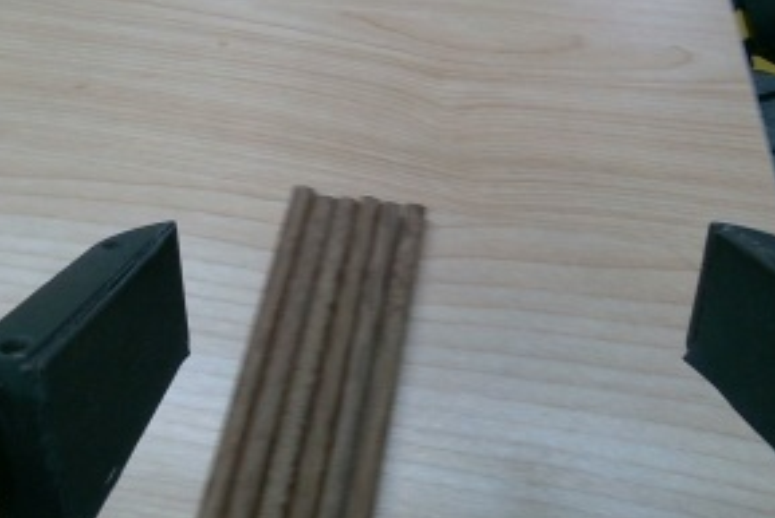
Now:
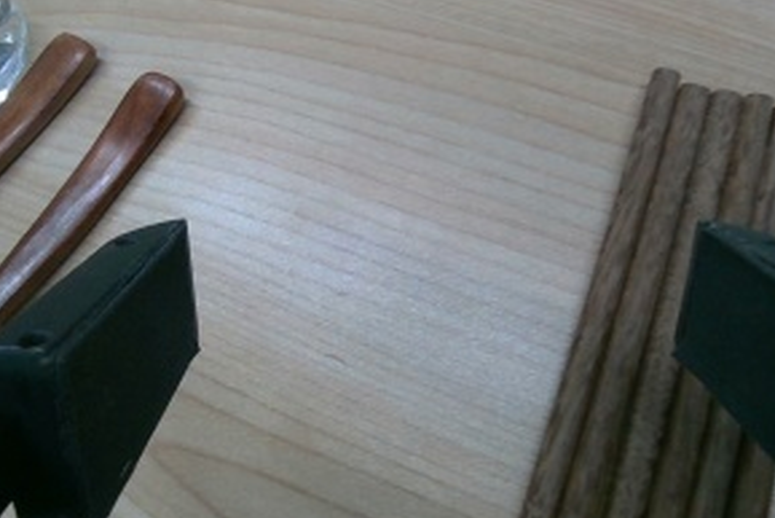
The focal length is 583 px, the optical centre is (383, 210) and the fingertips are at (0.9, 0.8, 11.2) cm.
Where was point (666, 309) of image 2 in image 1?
[296, 378]
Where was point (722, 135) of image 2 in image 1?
[339, 232]
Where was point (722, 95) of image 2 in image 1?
[342, 201]
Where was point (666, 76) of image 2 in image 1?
[301, 191]
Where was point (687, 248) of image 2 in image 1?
[316, 324]
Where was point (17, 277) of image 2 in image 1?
out of view
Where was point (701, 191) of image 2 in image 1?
[322, 279]
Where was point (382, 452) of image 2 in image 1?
out of view
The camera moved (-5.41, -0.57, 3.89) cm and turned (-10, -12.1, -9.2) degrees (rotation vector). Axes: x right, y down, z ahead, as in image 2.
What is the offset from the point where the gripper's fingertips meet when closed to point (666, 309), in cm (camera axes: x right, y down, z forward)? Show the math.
In image 1: (296, 378)
Lens distortion: small
Without the rotation = (296, 378) rotated by (10, 12.1, 9.2) degrees = (404, 265)
Parallax in x = 404 - 666 = -262 px
Pixels from centre = 404 - 383 = 21 px
Depth = (focal length · move right - pixels from centre · move ahead) / parallax = (583 · (-5.41) - 21 · 3.89) / (-262) = (-3154.03 - 81.69) / (-262) = -3235.72 / (-262) = 12.4 cm
Right of the camera = (x - centre x) · depth / focal length = (666 - 383) · 12.4 / 583 = 6.0 cm
Down from the camera = (y - centre y) · depth / focal length = (309 - 210) · 12.4 / 583 = 2.1 cm
From the fingertips = (right, down, depth) - fingertips = (6.0, 2.1, 12.4) - (0.9, 0.8, 11.2) = (5.1, 1.3, 1.2) cm
Would the fingertips close on that exact spot? no
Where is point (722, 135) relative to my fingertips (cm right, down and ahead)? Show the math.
In image 1: (339, 232)
Lens distortion: small
Without the rotation = (339, 232) rotated by (10, 12.1, 9.2) degrees = (468, 132)
Parallax in x = 468 - 722 = -254 px
Pixels from centre = 468 - 383 = 85 px
Depth = (focal length · move right - pixels from centre · move ahead) / parallax = (583 · (-5.41) - 85 · 3.89) / (-254) = (-3154.03 - 330.65) / (-254) = -3484.68 / (-254) = 13.7 cm
Right of the camera = (x - centre x) · depth / focal length = (722 - 383) · 13.7 / 583 = 8.0 cm
Down from the camera = (y - centre y) · depth / focal length = (135 - 210) · 13.7 / 583 = -1.8 cm
From the fingertips = (right, down, depth) - fingertips = (8.0, -1.8, 13.7) - (0.9, 0.8, 11.2) = (7.1, -2.6, 2.5) cm
Would the fingertips close on that exact spot? no
